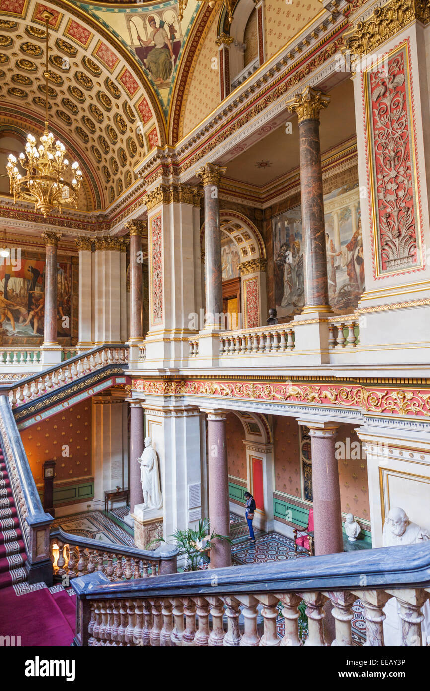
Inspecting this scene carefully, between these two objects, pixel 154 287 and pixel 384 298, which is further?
pixel 154 287

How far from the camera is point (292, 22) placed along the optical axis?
7.20 m

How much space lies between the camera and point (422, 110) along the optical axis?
16.0 feet

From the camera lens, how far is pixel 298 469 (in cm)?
1227

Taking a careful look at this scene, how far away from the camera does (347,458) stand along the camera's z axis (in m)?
10.2

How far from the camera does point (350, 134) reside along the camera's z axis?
964 cm

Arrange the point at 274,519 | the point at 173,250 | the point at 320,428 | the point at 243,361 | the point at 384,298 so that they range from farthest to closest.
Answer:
the point at 274,519, the point at 173,250, the point at 243,361, the point at 320,428, the point at 384,298

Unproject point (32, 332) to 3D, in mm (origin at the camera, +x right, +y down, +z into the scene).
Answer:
(-6739, -466, 15031)

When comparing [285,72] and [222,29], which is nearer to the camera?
[285,72]

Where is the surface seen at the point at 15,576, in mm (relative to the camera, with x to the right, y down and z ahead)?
(-2519, 2920, 5156)

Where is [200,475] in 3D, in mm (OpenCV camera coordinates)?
(-374, 3414, 10773)

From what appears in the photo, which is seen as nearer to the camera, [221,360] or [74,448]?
[221,360]

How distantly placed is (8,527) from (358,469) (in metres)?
7.88

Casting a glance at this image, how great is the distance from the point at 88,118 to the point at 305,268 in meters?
11.1

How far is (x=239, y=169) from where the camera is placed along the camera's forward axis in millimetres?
11336

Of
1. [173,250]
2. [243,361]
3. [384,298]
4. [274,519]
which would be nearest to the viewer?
[384,298]

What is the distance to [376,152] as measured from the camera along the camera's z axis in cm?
535

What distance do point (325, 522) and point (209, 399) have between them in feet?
13.3

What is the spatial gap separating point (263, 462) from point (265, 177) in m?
8.84

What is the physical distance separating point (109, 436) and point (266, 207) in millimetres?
10113

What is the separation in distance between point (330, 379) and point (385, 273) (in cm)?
176

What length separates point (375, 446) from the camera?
513cm
